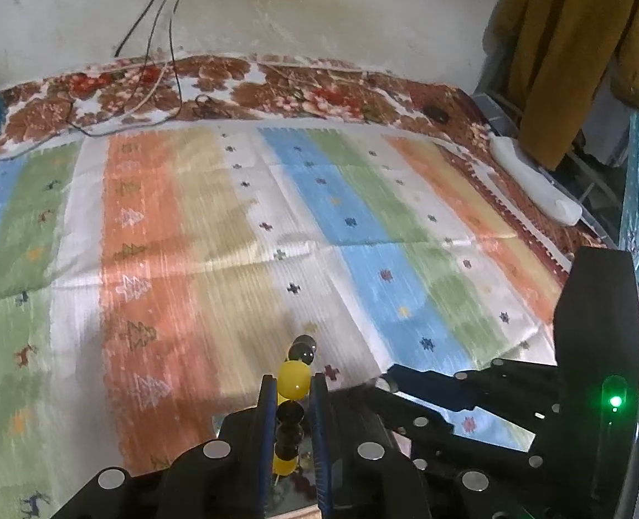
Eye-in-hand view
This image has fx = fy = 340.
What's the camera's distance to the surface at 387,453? About 7.1 cm
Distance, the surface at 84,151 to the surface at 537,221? About 110.2 cm
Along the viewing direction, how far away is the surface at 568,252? About 74.2 cm
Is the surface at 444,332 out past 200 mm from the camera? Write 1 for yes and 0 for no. 1
